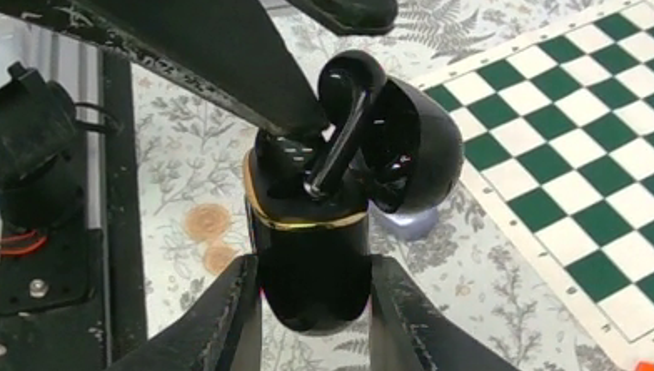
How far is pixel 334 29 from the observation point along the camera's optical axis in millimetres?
132

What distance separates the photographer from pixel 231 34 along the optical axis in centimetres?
15.5

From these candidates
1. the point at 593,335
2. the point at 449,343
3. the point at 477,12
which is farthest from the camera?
the point at 477,12

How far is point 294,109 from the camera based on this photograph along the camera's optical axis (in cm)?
14.7

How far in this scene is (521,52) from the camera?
0.73 m

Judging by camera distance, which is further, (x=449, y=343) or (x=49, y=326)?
(x=49, y=326)

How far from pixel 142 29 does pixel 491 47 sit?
2.079ft

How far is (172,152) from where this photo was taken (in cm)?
65.9

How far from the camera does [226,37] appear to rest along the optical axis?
0.15 metres

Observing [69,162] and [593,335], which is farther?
[69,162]

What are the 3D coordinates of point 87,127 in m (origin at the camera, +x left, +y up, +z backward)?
(0.217, 0.052, -0.648)

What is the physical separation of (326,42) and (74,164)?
28.1 cm

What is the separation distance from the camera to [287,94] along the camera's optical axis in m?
0.15

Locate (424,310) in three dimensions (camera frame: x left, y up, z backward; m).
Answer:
(-0.015, -0.019, -0.110)

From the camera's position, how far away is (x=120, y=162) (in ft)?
2.15

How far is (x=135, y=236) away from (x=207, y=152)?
10.4cm

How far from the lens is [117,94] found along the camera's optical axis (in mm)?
714

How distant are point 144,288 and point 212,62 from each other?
452 mm

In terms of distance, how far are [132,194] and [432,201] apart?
52.5cm

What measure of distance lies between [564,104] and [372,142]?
1.922 ft

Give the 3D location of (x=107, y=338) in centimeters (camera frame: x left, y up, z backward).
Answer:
(16.6, -11.5, -54.1)

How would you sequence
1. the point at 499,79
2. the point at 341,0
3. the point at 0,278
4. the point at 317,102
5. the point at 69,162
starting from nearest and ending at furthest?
the point at 341,0 < the point at 317,102 < the point at 0,278 < the point at 69,162 < the point at 499,79

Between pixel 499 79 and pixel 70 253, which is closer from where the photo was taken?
pixel 70 253
